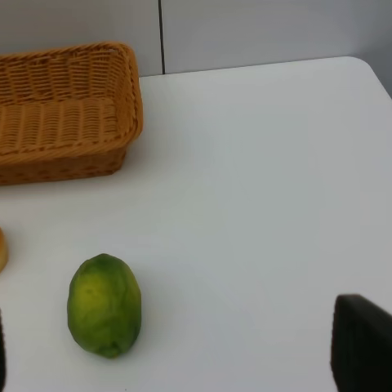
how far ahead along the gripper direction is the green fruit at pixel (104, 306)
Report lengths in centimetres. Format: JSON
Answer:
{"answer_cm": 21.1}
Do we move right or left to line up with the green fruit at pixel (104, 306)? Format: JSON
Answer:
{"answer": "left"}
